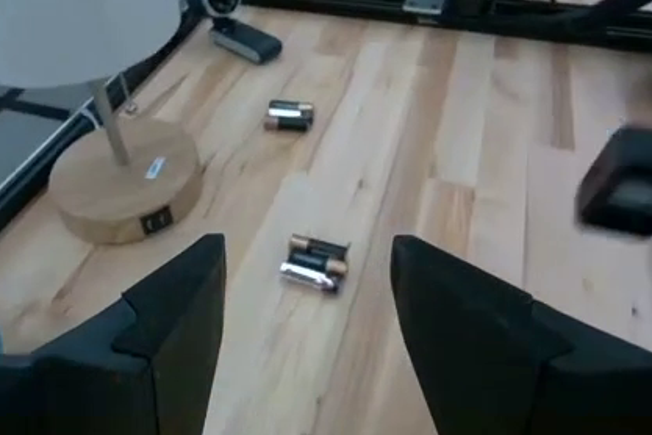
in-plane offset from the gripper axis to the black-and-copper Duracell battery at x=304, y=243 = 2 cm to the right, 14 cm down
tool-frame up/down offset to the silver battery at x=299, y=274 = 15 cm down
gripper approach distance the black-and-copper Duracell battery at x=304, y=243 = 28 cm
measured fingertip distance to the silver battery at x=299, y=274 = 30 cm
